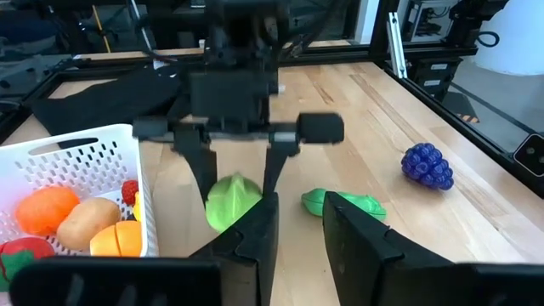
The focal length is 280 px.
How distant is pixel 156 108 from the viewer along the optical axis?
449 millimetres

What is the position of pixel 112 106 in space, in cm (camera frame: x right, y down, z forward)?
(-27.4, -8.3, 46.3)

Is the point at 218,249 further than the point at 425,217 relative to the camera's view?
No

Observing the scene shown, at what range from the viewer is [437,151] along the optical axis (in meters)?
0.33

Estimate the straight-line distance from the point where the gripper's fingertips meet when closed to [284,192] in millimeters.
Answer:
232

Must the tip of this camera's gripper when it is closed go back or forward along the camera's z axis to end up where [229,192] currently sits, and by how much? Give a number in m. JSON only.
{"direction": "forward", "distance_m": 0.131}

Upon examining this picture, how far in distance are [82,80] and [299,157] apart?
1.708ft

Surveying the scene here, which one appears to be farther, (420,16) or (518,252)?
(420,16)

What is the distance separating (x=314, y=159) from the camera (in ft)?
1.28

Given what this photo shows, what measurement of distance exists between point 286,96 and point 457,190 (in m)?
0.33

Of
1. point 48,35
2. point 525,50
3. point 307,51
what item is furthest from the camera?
point 525,50

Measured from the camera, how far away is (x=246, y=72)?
187 millimetres

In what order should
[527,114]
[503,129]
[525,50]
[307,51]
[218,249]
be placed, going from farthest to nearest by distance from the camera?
1. [525,50]
2. [527,114]
3. [503,129]
4. [307,51]
5. [218,249]

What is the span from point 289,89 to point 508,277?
0.55m

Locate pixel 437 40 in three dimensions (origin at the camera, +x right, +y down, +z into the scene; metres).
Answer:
(0.449, -0.319, 0.752)

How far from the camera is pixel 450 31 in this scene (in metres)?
0.73

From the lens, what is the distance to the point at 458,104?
233.9 centimetres

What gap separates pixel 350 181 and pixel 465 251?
0.14 metres

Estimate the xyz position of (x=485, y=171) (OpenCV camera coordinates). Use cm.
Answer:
(29.0, 2.1, 37.4)

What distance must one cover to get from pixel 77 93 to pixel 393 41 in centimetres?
68.2

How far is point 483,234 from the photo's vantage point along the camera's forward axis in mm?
293

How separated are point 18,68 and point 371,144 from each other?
3.39 metres

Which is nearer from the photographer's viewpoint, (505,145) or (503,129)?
(505,145)

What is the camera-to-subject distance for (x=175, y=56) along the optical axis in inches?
26.76

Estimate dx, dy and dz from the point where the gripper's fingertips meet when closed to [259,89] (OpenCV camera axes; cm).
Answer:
(-2.0, -6.5, 8.0)

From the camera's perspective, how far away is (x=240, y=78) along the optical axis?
0.19 m

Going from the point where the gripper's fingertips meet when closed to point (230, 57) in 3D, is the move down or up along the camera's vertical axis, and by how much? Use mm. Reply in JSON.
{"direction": "up", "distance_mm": 99}
